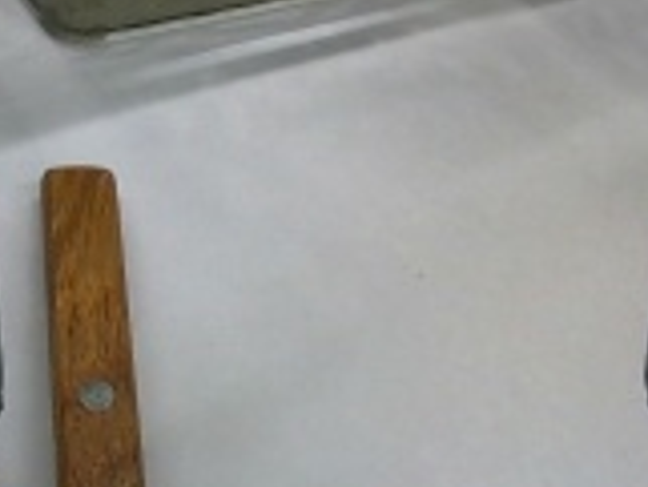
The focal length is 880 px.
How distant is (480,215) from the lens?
24.2cm

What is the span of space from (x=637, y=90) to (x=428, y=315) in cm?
15.2

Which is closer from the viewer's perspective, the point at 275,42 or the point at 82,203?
the point at 82,203

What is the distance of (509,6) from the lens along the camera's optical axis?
1.053 ft

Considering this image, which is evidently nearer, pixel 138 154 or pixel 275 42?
pixel 138 154

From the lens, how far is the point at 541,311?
0.227 m

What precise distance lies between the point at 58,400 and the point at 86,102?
9.3 centimetres

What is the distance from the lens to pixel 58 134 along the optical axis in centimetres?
20.5

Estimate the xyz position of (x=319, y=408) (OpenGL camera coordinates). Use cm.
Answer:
(-0.1, -3.4, -18.5)

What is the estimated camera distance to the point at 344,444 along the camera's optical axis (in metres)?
0.182

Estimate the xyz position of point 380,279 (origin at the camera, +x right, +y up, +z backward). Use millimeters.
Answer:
(13, -9, -214)

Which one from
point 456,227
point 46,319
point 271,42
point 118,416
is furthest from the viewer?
point 271,42

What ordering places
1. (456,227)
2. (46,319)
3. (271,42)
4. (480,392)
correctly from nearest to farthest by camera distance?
(46,319), (480,392), (456,227), (271,42)

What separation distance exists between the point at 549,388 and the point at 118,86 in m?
0.130

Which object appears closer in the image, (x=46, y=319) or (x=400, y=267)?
(x=46, y=319)

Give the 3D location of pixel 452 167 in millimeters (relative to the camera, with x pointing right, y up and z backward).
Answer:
(36, 22, -250)

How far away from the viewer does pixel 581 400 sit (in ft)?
0.700

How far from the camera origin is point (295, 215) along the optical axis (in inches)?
8.55

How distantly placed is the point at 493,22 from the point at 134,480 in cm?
22.4

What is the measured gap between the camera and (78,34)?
8.87 inches

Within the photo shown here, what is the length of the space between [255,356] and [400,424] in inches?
1.34

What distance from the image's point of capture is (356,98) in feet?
0.837
